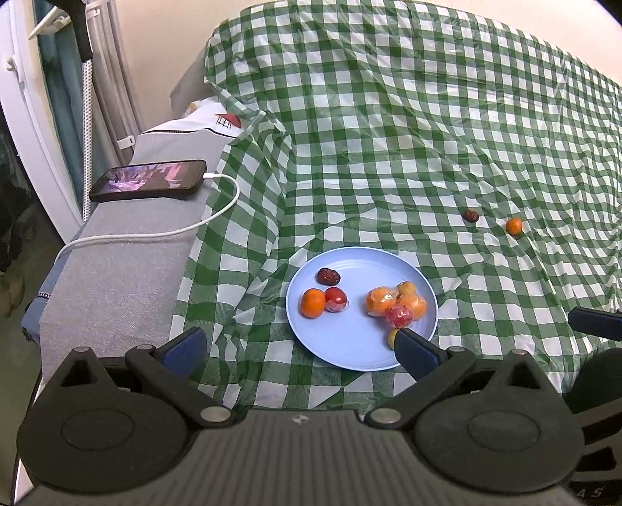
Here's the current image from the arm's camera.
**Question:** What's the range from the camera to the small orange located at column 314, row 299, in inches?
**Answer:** around 14.0 in

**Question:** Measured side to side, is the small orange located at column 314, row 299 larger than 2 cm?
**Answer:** yes

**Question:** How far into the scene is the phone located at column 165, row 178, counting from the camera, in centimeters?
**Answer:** around 32.8 cm

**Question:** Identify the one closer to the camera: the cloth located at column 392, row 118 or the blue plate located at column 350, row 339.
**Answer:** the blue plate

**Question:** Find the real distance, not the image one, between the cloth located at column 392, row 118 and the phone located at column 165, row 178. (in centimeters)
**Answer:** around 51.3 cm

